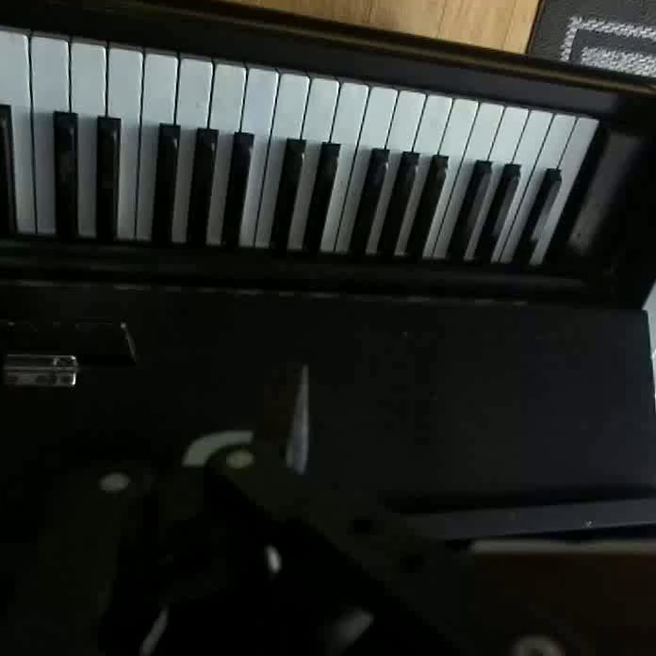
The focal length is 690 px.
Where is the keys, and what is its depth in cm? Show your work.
Pixel: (175, 157)
Endpoints: (161, 243), (170, 125)
Span in the image = √((170 - 161)² + (243 - 125)²) = 118 px
Real span ≈ 9.6 cm
Depth = focal length × real span / span in the image = 690 × 9.6 / 118 = 56.1 cm
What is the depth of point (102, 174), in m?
0.513
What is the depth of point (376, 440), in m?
0.518
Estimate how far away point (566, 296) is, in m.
0.663
